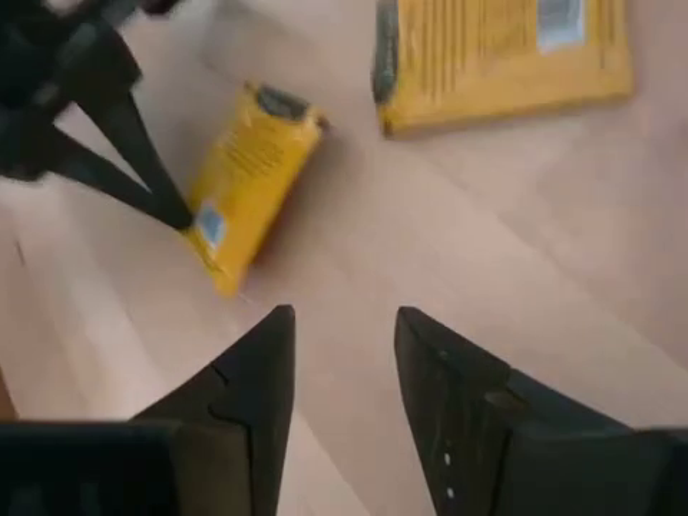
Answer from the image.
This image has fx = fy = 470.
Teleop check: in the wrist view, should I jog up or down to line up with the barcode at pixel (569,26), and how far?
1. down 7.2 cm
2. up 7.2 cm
2
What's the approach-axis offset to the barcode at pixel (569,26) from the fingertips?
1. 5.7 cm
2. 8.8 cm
1
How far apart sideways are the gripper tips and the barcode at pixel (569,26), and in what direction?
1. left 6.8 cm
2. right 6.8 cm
2
